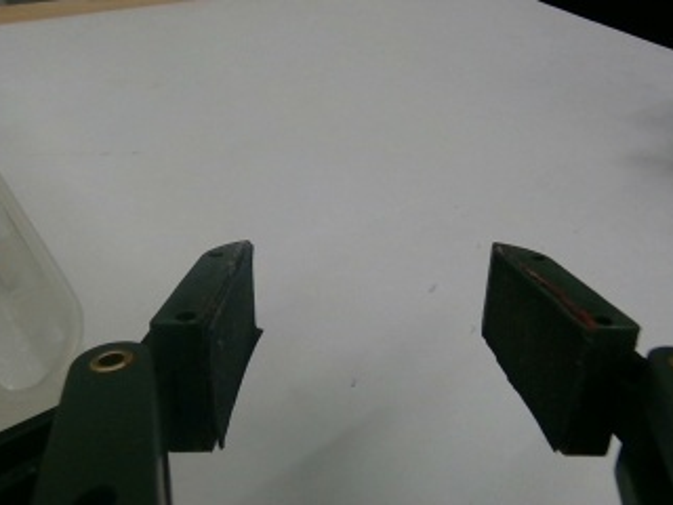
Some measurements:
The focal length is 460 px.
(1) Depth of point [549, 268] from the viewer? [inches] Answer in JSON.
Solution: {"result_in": 3.5}
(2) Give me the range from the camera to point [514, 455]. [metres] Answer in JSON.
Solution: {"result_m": 0.137}
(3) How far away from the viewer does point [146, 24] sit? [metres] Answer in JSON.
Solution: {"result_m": 0.325}
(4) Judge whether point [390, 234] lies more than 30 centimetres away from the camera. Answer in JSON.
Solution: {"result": false}
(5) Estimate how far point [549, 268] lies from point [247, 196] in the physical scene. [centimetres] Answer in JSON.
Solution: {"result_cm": 14.5}
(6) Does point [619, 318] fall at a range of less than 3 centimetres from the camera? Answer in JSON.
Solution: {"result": false}
